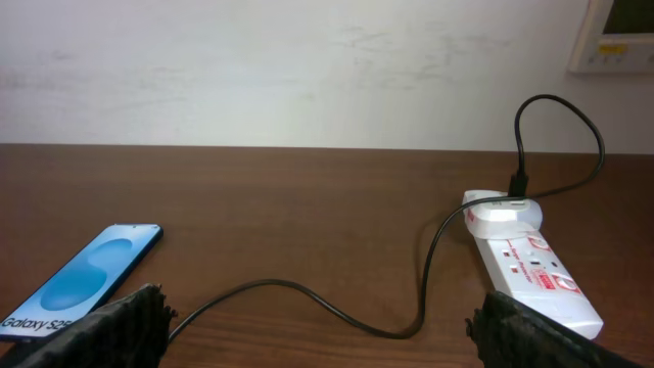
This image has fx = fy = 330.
<question>The phone is how far from the camera (metres)? Tell me briefly.</question>
<answer>The photo places the phone at a depth of 0.329m.</answer>
<question>How far to the left or right of where the gripper is pointing is the phone (metres)? Tell me briefly.</question>
<answer>Measured left/right from the fingertips, the phone sits 0.239m left.</answer>
